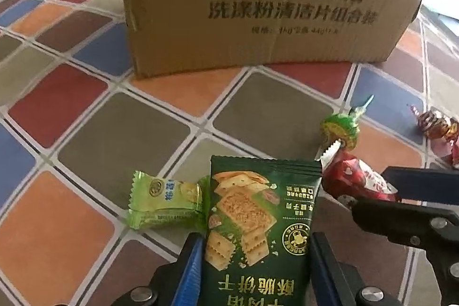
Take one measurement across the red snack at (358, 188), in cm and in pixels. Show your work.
Real span ≈ 2.3 cm
Endpoints: (346, 206), (373, 170)
Span in the image = sqrt((373 - 346)^2 + (206 - 170)^2) = 45 px
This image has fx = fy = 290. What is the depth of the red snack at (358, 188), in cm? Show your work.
Depth = focal length * real span / span in the image = 290 * 2.3 / 45 = 14.8 cm
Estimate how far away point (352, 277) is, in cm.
8.9
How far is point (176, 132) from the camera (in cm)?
17.4
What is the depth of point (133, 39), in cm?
16.1
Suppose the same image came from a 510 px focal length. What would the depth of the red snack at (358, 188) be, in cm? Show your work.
Depth = focal length * real span / span in the image = 510 * 2.3 / 45 = 26.1 cm
